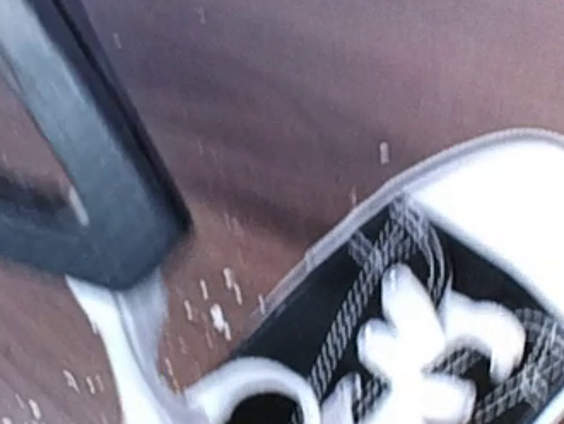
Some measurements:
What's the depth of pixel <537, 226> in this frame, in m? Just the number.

0.156

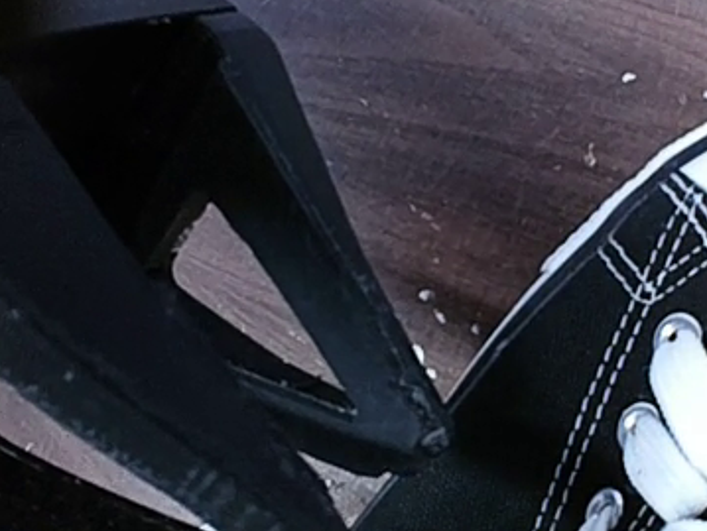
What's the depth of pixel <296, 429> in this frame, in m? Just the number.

0.114

